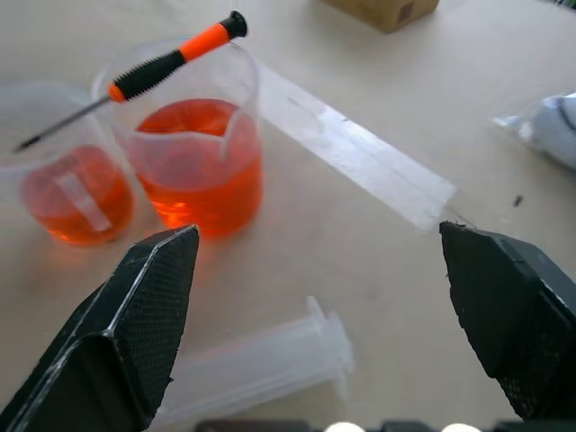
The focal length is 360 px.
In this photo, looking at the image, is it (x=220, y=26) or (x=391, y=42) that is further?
(x=391, y=42)

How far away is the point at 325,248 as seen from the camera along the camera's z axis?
0.247 m

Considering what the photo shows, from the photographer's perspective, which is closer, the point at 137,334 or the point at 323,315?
the point at 137,334

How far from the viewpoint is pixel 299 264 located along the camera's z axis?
240 millimetres

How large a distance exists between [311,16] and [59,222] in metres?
0.367

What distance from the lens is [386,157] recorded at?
301 millimetres

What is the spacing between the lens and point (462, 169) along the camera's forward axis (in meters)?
0.293

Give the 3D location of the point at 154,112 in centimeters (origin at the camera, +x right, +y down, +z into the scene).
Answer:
(-8.4, -6.6, 22.7)

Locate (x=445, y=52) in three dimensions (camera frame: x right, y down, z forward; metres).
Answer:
(0.178, -0.179, 0.386)

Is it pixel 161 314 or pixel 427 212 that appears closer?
pixel 161 314

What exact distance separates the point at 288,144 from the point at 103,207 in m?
0.157

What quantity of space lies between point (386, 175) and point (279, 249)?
113 millimetres

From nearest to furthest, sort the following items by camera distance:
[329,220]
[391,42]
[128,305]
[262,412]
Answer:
[128,305], [262,412], [329,220], [391,42]

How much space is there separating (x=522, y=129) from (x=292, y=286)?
0.262 meters

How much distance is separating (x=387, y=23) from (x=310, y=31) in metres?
0.089

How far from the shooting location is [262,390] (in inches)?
7.39

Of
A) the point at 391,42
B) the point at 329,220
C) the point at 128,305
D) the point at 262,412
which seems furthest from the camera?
the point at 391,42

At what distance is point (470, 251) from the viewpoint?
0.085 m

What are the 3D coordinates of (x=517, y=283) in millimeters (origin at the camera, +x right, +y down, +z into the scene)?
(45, 13, 68)

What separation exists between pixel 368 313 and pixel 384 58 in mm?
290

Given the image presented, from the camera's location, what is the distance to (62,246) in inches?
9.69

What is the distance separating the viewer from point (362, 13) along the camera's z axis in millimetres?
416

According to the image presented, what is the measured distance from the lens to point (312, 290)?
0.227 metres
